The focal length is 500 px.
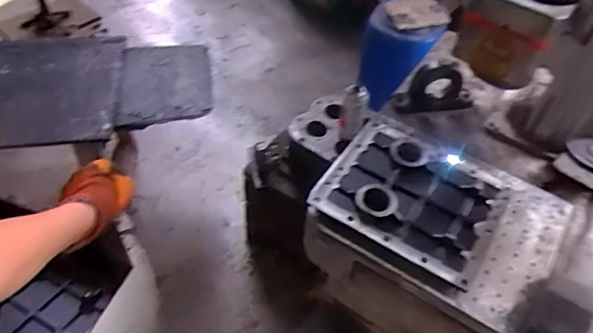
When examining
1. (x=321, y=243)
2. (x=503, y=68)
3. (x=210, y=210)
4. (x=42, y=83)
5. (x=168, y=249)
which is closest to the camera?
(x=503, y=68)

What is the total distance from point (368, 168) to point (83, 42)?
94.3 centimetres

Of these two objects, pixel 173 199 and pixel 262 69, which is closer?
pixel 173 199

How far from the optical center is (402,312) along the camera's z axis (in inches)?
46.81

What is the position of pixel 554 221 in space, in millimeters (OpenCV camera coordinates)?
(386, 82, 752)

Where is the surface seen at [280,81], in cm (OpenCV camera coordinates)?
(-6.4, -33.1, 195.1)

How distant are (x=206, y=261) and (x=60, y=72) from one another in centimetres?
64.3

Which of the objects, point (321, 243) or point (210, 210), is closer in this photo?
point (321, 243)

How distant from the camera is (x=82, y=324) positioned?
2.385 feet

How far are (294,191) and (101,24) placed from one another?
1099mm

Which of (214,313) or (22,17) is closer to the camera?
(214,313)

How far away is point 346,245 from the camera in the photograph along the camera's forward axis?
709mm

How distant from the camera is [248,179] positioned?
133.7 cm

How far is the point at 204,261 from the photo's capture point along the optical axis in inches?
56.97

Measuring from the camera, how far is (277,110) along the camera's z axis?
185.4 centimetres

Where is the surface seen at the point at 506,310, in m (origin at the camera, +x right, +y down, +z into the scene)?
(0.274, 0.189, 0.656)

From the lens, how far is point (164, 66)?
135.2cm

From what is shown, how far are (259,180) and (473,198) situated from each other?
66.5 cm

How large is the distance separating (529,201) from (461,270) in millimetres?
196

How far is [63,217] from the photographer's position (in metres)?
0.548

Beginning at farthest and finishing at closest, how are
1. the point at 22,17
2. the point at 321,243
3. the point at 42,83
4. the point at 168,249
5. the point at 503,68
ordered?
1. the point at 22,17
2. the point at 168,249
3. the point at 42,83
4. the point at 321,243
5. the point at 503,68

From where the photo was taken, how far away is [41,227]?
51.1cm

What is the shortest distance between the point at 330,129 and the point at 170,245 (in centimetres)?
57.3
